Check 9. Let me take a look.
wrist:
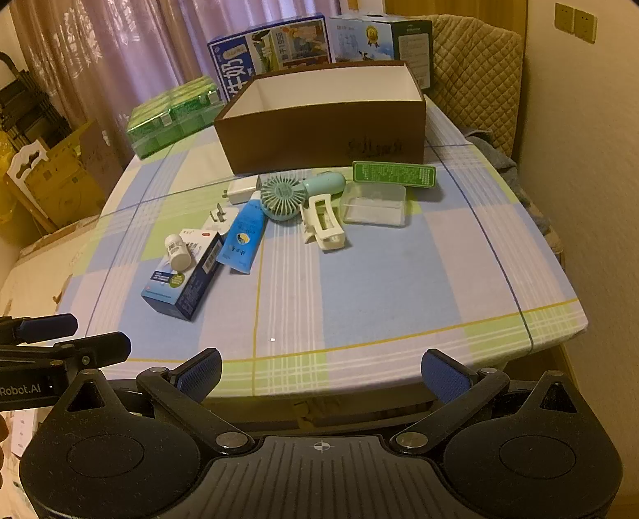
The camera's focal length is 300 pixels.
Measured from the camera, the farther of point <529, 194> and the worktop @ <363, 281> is point <529, 194>.
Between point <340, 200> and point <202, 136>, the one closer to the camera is point <340, 200>.
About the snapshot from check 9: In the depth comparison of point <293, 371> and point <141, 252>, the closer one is point <293, 371>.
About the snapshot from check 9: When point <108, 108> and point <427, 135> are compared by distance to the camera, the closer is point <427, 135>.
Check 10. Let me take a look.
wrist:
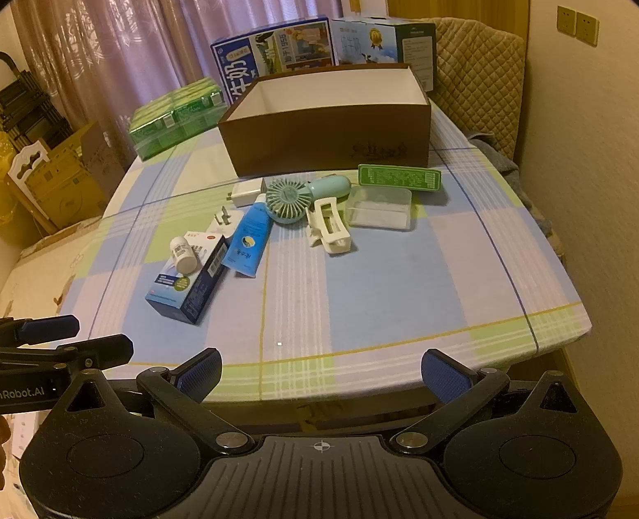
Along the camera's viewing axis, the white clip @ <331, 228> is 15.4in out.
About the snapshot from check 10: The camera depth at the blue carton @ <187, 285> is 13.4in.
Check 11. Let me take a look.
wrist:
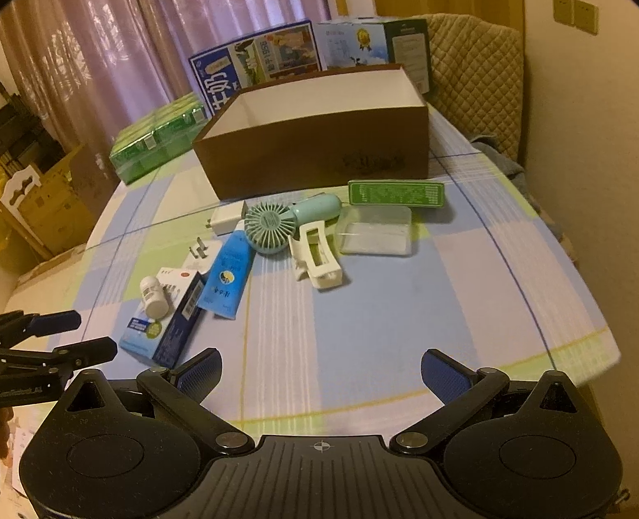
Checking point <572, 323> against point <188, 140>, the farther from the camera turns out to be point <188, 140>.
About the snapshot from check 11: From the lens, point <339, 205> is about 15.6in away.
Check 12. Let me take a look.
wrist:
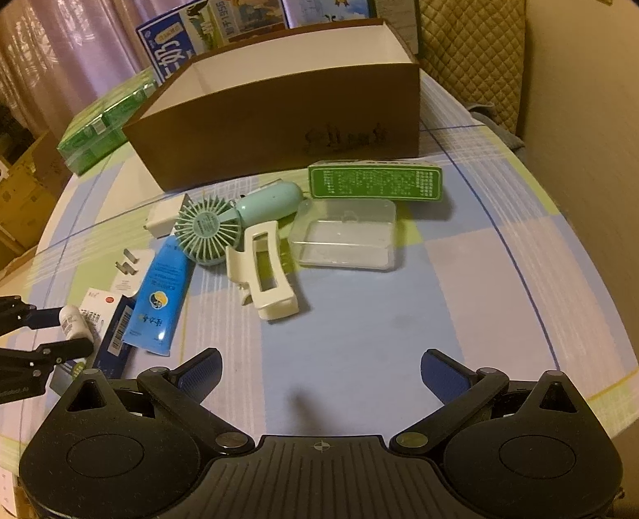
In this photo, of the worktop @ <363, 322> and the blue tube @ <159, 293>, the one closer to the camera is the worktop.
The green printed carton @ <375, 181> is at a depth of 9.9in.
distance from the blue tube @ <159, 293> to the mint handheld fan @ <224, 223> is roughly 3.6in
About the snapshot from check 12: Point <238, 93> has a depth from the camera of 10.6in.
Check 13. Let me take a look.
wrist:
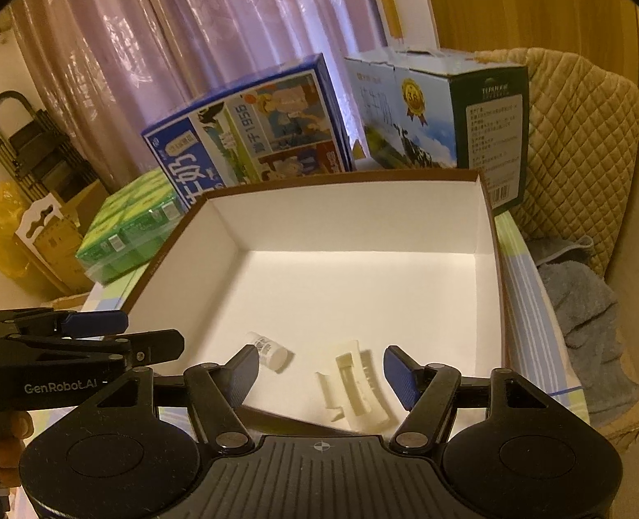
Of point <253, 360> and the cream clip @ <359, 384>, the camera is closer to point <253, 360>.
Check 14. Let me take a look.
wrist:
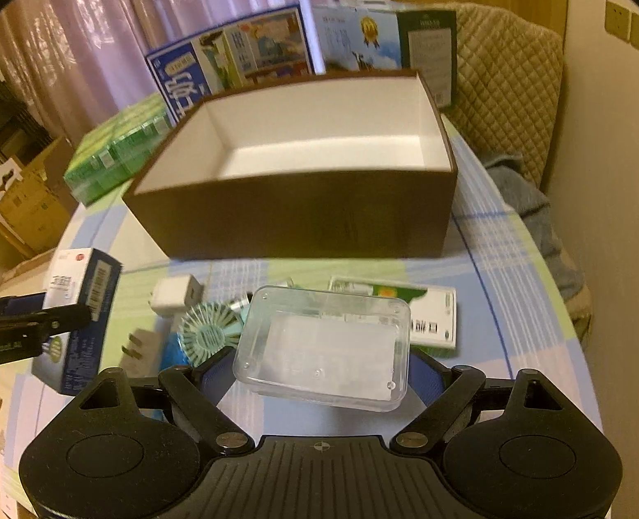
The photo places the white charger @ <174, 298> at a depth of 12.2in.
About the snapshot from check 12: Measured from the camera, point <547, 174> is 29.4in away.
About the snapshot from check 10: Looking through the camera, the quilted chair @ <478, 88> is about 29.8in away.
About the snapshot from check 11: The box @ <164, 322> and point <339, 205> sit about 10.1in from each other.
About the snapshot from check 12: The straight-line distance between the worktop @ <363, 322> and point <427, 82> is 17.3in.
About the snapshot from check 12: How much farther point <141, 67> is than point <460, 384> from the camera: 40.6in.
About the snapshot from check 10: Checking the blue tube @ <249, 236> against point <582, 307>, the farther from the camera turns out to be the blue tube @ <249, 236>.
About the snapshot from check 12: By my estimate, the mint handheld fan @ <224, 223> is 10.5in from the camera.
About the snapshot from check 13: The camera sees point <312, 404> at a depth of 10.7in.
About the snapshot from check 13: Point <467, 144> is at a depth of 11.2in.
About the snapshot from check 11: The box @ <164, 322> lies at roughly 11.6in from the camera.
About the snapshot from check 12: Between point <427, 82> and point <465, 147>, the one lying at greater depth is point <427, 82>.
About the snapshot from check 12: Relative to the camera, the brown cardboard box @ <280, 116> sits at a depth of 11.5in.
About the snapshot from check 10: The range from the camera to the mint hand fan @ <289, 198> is 16.2in.
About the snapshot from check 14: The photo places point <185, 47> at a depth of 15.5in.
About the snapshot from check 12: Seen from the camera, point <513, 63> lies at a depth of 23.0in.
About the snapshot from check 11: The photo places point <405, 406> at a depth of 9.1in.
